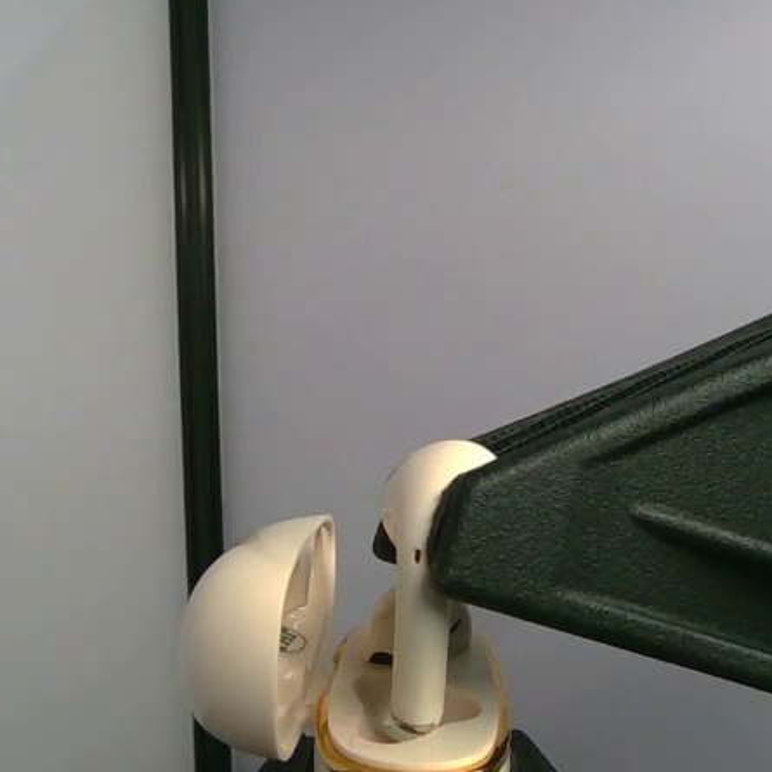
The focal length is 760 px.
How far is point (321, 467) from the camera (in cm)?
75.6
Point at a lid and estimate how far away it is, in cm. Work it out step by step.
Position in the image: (257, 616)
Edge pixels: (183, 627), (328, 639)
Apparent span = sqrt((328 - 183)^2 + (639 - 627)^2) = 145 px
Real span ≈ 2.0 cm
Distance = focal length * real span / apparent span = 760 * 2.0 / 145 = 10.5 cm
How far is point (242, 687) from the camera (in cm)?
9.5
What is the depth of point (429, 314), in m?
0.68
